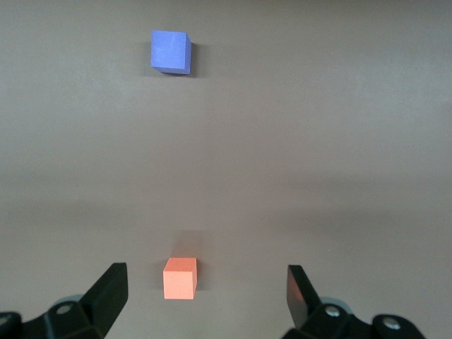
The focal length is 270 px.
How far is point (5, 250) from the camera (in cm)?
61.0
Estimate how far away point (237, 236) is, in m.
0.596
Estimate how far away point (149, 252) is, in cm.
60.7
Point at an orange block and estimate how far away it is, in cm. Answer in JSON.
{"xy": [180, 277], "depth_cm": 55.4}
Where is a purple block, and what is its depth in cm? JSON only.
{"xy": [171, 51], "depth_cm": 47.1}
